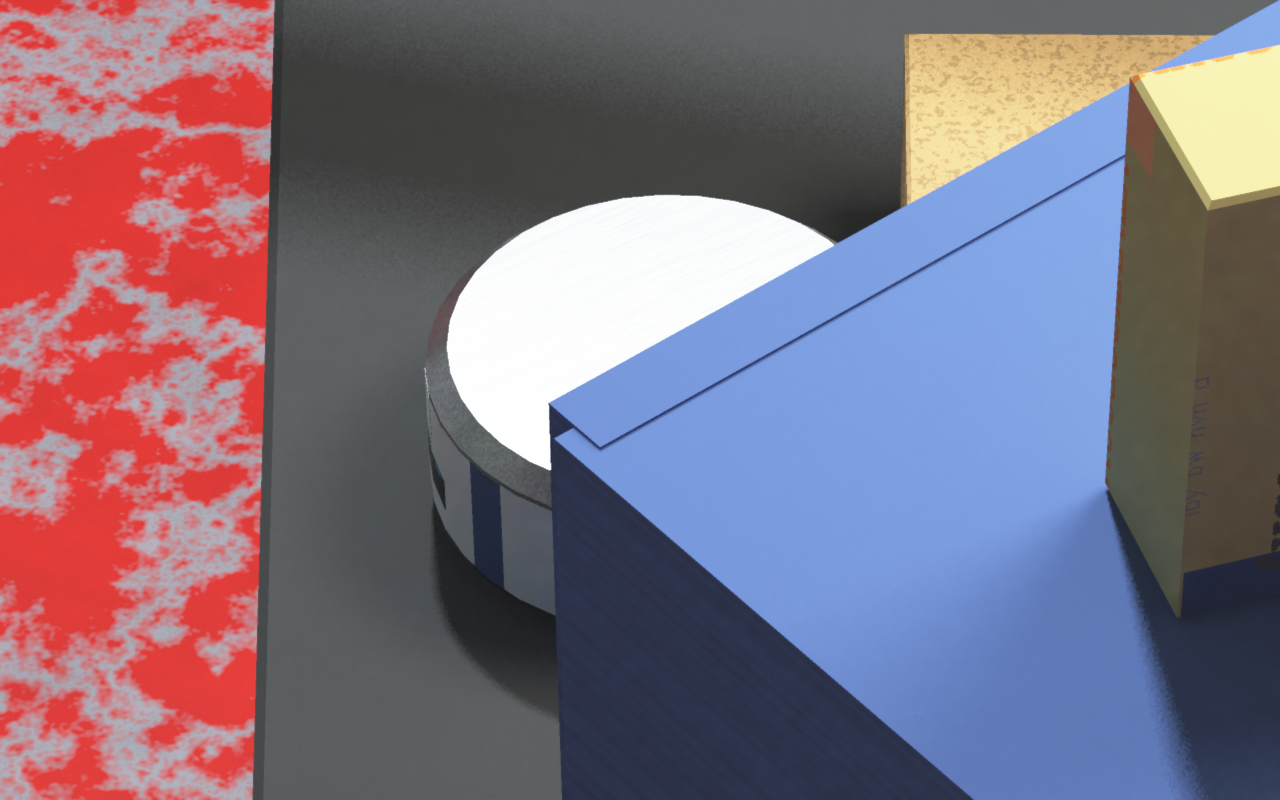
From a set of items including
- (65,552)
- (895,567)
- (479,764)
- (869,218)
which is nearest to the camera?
(895,567)

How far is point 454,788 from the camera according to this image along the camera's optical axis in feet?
3.023

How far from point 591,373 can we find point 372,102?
0.427 ft

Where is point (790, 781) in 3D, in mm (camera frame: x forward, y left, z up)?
(737, -20, -52)

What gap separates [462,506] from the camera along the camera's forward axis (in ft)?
3.101

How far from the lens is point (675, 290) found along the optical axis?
0.959 metres

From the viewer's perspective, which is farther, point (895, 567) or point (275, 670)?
point (275, 670)

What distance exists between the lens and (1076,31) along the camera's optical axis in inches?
42.01

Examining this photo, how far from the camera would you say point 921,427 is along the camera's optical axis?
749 mm

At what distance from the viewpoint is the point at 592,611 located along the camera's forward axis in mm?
763

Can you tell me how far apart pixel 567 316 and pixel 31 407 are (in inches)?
53.88

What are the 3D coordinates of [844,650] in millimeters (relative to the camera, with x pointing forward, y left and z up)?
(718, -27, -33)

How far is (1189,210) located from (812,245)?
0.954 ft

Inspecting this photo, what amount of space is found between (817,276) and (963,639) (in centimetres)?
7.4

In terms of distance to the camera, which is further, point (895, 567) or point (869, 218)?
point (869, 218)

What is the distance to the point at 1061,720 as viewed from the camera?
0.708 m

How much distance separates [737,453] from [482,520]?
0.200 meters

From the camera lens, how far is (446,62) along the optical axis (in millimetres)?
1063

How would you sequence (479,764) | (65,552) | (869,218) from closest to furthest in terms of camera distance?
(479,764)
(869,218)
(65,552)

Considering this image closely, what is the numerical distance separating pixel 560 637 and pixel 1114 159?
106 millimetres

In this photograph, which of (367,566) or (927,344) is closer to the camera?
(927,344)

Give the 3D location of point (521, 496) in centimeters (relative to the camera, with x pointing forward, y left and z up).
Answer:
(92.8, 2.0, -1.6)

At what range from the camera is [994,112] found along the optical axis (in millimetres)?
983
